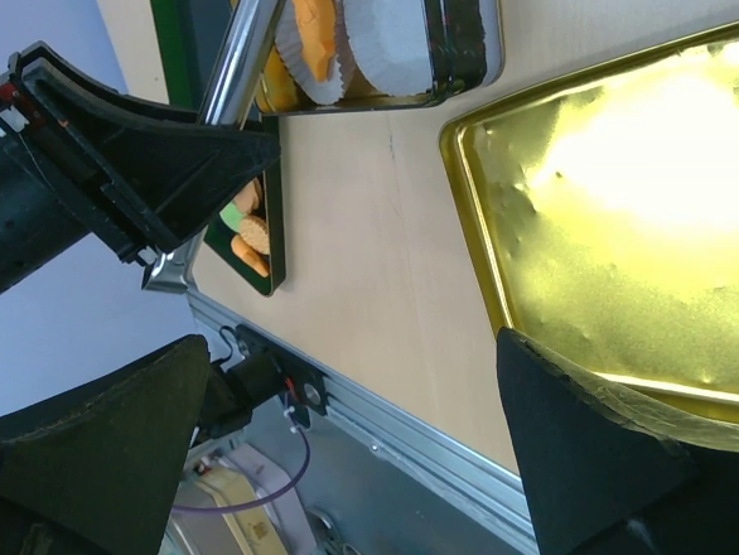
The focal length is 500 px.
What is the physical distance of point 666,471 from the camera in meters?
0.064

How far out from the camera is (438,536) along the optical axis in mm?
535

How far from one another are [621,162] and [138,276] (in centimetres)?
75.6

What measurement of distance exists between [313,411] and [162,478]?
54.7cm

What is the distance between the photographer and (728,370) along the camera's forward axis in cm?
23.7

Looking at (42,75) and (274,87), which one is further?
(274,87)

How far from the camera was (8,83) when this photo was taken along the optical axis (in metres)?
0.198

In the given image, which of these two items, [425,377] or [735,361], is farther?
[425,377]

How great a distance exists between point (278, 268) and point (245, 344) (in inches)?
9.42

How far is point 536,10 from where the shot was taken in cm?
23.6

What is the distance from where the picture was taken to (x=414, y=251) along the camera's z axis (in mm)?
374

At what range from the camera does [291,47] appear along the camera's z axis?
1.161ft

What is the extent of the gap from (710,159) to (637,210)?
3.8 centimetres

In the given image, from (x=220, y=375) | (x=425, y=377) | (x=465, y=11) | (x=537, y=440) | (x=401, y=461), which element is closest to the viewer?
(x=537, y=440)

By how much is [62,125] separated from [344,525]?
70.6 cm

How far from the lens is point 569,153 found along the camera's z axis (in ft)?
0.825

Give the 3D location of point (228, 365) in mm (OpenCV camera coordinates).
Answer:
(-235, 146, 831)

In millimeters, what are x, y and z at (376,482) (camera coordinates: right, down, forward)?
(8, 247, 599)

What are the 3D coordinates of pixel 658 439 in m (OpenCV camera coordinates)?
(0.040, 0.022, 0.069)

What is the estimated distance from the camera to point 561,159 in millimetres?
256

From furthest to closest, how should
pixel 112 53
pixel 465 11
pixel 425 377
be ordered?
pixel 112 53, pixel 425 377, pixel 465 11

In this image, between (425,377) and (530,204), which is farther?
(425,377)

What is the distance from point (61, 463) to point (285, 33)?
0.339m
